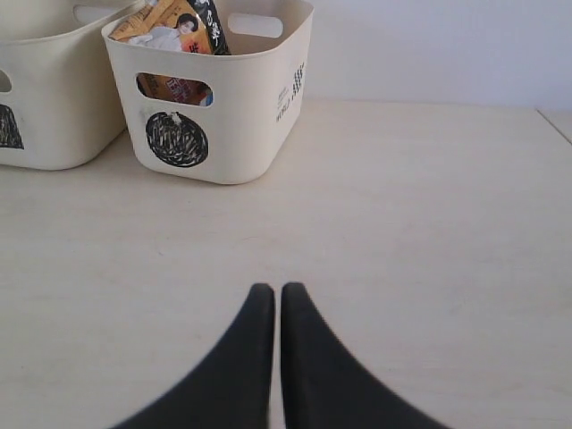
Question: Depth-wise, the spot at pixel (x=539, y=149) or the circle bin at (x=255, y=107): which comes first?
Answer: circle bin at (x=255, y=107)

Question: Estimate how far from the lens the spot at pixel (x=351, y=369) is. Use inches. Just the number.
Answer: 3.0

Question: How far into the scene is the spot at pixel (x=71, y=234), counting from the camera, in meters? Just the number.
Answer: 0.398

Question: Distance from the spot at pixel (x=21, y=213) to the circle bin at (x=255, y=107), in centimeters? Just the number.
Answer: 24.3

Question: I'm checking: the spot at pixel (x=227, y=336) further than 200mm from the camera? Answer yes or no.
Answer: No.

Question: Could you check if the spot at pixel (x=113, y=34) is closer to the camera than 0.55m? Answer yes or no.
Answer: Yes.

